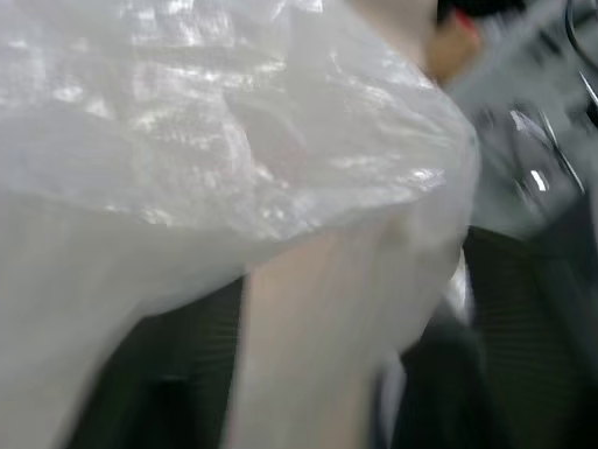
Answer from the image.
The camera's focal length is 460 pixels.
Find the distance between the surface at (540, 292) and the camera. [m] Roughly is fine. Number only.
0.08
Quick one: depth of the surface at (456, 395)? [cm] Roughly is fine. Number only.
12
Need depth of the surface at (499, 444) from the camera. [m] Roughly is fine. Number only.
0.09
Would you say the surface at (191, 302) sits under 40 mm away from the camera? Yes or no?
no
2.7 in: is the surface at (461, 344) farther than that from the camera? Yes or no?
yes
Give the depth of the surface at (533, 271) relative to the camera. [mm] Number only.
84
